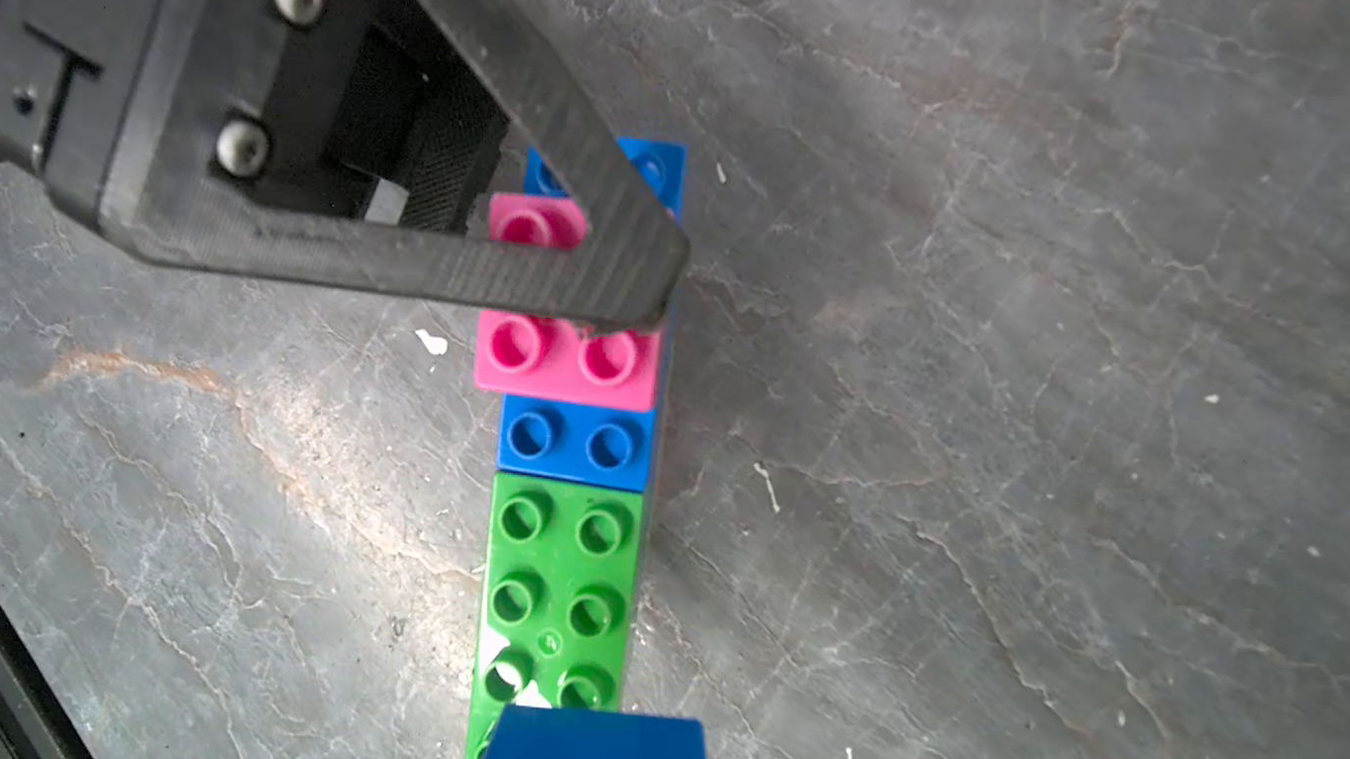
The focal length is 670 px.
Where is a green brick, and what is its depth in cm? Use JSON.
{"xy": [563, 530], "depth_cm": 13.4}
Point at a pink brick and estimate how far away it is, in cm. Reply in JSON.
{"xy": [537, 357], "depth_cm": 11.1}
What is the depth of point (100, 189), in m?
0.093
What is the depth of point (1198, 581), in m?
0.188
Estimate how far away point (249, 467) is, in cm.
23.1
